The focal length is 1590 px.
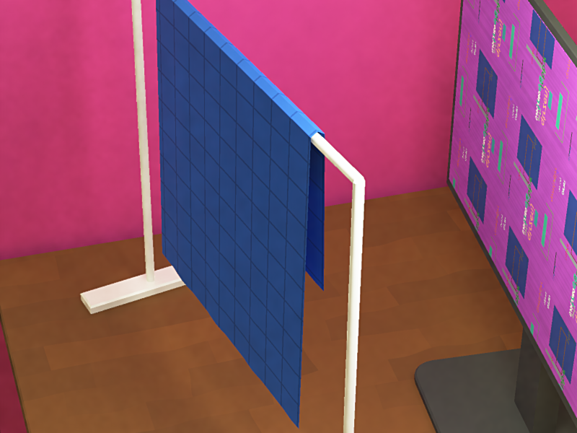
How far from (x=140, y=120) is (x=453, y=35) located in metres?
0.43

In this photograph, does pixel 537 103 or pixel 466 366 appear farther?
pixel 466 366

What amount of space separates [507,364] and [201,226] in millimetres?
373

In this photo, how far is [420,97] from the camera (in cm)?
193.1

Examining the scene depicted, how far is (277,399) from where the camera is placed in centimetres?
151.8

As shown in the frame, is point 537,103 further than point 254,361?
No

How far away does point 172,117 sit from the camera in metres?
1.58

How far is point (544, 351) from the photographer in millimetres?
1509

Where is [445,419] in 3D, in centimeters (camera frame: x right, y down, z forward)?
(16.1, 20.8, 163.0)

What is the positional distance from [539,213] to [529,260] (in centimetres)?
6.5

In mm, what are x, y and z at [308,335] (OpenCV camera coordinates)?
(22, 132, 1754)

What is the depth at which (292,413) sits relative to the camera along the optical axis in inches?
58.70

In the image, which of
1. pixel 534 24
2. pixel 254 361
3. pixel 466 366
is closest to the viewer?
pixel 534 24

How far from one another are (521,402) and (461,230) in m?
0.34

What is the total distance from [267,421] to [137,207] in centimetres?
37.7

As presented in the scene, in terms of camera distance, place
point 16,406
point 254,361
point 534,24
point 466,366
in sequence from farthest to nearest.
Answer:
1. point 16,406
2. point 466,366
3. point 254,361
4. point 534,24

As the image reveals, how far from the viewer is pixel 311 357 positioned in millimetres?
1724

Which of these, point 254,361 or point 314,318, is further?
point 314,318

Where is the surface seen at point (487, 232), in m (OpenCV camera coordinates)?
(0.206, 0.017, 1.645)

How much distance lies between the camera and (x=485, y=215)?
1643 mm

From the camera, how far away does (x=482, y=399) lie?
165.6 cm

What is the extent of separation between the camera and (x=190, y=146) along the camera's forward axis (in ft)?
5.11

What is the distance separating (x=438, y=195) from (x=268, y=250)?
57.6 centimetres
